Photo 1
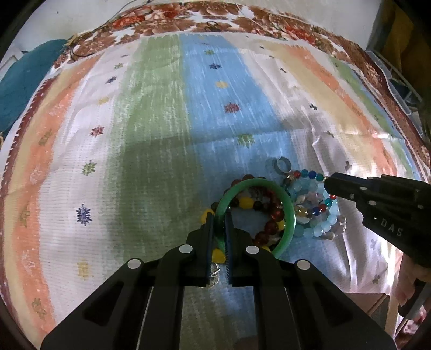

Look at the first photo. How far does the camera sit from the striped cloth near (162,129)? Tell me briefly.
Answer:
It's about 0.182 metres away.
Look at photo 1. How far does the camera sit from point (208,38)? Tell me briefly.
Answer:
Estimated at 0.314 metres.
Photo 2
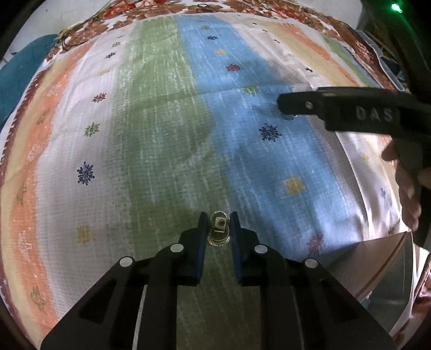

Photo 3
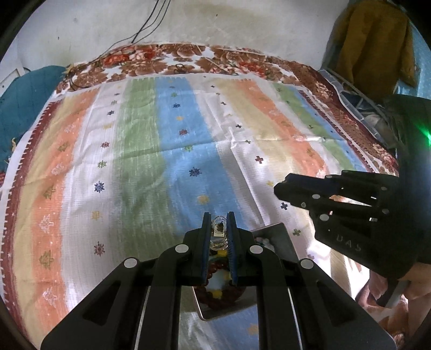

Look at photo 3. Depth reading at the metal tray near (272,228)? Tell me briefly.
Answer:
Close to 0.216 metres.
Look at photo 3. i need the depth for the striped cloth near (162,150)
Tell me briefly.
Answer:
It's about 0.327 metres away.
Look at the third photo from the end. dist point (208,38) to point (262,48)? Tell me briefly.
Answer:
0.140 metres or so.
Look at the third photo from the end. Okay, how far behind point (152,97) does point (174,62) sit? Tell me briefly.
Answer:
About 0.042 metres.
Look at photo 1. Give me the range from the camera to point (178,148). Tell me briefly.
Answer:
Roughly 0.173 metres.
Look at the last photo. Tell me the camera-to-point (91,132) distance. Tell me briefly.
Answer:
Roughly 0.311 metres.
